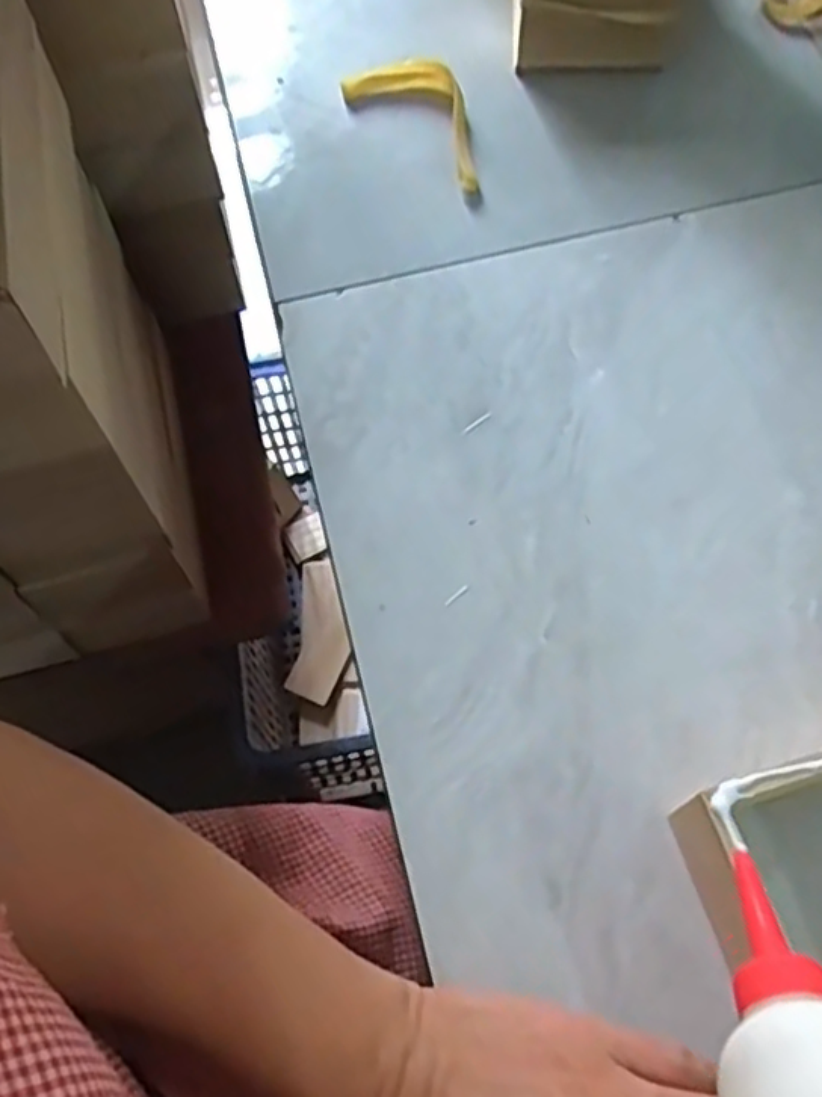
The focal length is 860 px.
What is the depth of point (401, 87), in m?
0.55
